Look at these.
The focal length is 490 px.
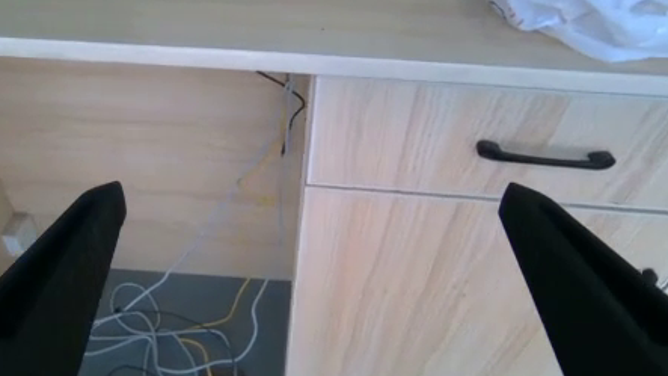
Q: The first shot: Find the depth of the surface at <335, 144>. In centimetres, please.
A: 48.5 centimeters
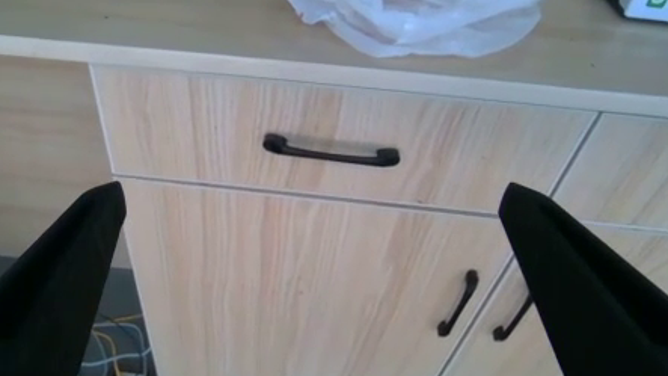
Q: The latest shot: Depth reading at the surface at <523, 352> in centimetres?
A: 69.8 centimeters
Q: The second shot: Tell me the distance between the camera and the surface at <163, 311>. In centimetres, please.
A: 64.8 centimeters
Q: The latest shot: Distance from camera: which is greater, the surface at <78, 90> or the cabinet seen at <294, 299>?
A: the surface at <78, 90>
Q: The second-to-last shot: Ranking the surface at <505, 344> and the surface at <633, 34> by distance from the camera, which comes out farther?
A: the surface at <505, 344>
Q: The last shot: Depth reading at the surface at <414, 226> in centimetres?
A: 53.8 centimeters
